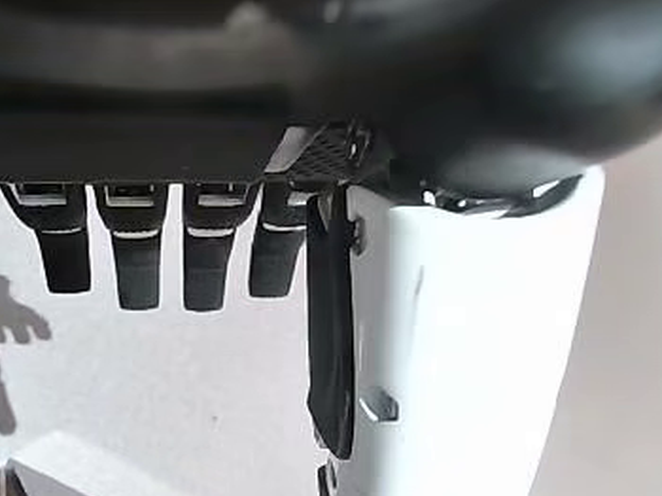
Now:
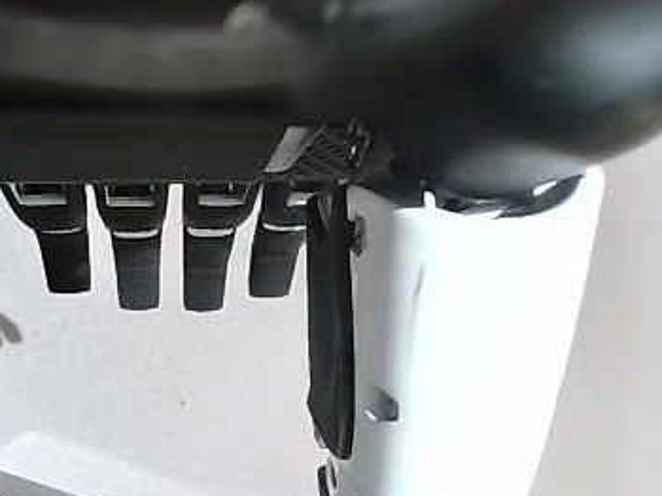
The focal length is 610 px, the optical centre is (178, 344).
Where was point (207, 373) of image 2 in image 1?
[241, 391]
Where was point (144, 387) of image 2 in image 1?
[176, 397]
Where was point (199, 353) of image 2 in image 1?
[236, 369]
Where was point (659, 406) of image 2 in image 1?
out of view
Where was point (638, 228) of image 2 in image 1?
out of view
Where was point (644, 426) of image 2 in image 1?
out of view
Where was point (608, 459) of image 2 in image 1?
out of view
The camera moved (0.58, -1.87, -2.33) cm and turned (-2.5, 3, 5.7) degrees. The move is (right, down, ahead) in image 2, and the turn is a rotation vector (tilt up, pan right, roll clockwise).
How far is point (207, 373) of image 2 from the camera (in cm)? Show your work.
In image 1: (241, 391)
Lens distortion: small
Without the rotation = (241, 391) rotated by (2.5, -3, -5.7) degrees = (212, 359)
Parallax in y = 359 - 373 = -14 px
Pixels from centre = 359 - 344 = 15 px
Depth = (focal length * move down - pixels from centre * move ahead) / parallax = (610 * (-1.87) - 15 * (-2.33)) / (-14) = (-1140.7 - (-34.95)) / (-14) = -1105.75 / (-14) = 79.0 cm
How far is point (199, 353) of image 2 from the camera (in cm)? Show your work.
In image 1: (236, 369)
Lens distortion: small
Without the rotation = (236, 369) rotated by (2.5, -3, -5.7) degrees = (205, 338)
Parallax in y = 338 - 353 = -15 px
Pixels from centre = 338 - 344 = -6 px
Depth = (focal length * move down - pixels from centre * move ahead) / parallax = (610 * (-1.87) - (-6) * (-2.33)) / (-15) = (-1140.7 - 13.98) / (-15) = -1154.68 / (-15) = 77.0 cm
